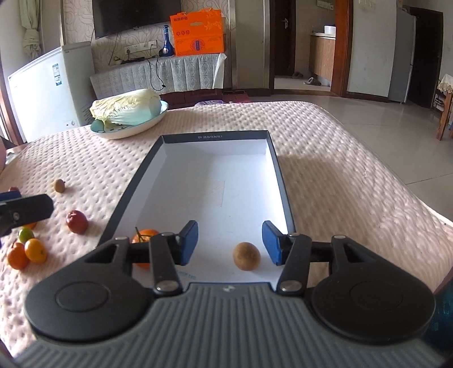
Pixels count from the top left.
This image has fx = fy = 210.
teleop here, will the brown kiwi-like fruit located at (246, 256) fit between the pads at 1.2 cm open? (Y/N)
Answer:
N
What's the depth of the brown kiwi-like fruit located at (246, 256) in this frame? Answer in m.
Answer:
approximately 0.16 m
